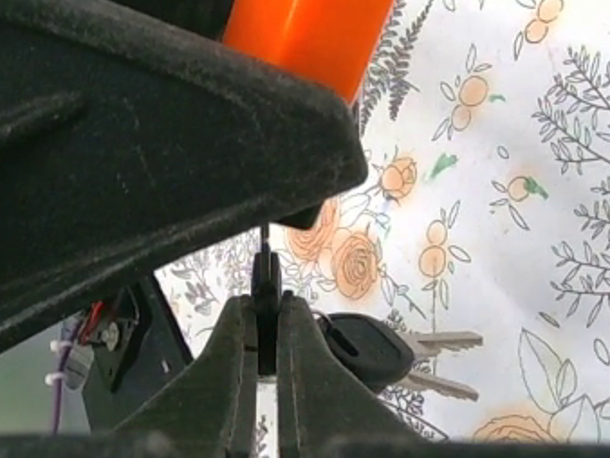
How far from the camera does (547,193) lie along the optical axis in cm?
21.6

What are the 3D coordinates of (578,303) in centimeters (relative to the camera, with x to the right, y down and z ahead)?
(7.7, 2.1, 20.2)

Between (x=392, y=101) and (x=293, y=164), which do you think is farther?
(x=392, y=101)

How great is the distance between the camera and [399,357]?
16.5cm

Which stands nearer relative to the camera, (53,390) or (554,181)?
(554,181)

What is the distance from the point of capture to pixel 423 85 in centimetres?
27.0

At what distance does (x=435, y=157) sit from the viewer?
10.18 inches

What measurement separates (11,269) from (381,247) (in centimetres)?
19.6

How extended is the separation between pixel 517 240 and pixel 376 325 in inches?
2.88

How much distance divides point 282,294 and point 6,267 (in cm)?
6.3

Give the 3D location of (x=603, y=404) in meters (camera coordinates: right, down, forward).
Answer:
(0.079, 0.047, 0.191)

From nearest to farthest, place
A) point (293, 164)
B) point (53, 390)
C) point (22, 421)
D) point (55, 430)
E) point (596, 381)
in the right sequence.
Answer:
1. point (293, 164)
2. point (596, 381)
3. point (55, 430)
4. point (53, 390)
5. point (22, 421)

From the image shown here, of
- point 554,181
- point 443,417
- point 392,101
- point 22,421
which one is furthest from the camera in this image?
point 22,421

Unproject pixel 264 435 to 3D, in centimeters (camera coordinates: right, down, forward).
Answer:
(-0.5, 2.5, 8.7)

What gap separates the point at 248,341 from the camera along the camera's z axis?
0.115m

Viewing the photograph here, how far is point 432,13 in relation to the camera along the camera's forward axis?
0.273m

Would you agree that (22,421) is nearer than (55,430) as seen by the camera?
No

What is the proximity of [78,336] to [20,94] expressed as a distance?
1.505 ft

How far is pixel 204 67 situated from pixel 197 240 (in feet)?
0.075

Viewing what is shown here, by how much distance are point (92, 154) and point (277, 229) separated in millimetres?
254

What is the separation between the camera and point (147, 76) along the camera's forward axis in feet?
0.265

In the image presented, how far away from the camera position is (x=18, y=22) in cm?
7.4

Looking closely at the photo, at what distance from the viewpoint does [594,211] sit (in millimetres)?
202
